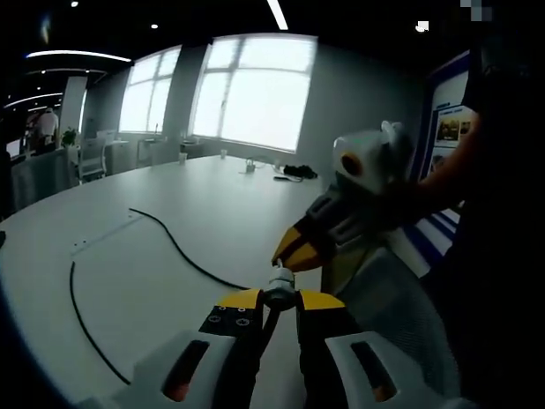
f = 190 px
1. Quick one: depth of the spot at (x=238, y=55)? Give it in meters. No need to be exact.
2.3 m, roughly.
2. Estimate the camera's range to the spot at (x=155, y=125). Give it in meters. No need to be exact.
The camera is 3.1 m from the spot at (x=155, y=125).
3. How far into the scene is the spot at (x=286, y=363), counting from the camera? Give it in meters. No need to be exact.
It's 0.2 m away.
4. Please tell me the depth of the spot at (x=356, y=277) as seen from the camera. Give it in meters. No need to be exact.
Maybe 0.3 m.
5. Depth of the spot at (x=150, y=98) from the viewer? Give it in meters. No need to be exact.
That's 2.9 m.
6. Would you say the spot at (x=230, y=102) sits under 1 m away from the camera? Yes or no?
No.
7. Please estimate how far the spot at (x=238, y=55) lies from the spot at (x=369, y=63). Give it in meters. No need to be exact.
Estimated: 2.0 m.
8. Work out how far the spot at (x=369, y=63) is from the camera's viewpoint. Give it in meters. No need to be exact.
About 1.7 m.
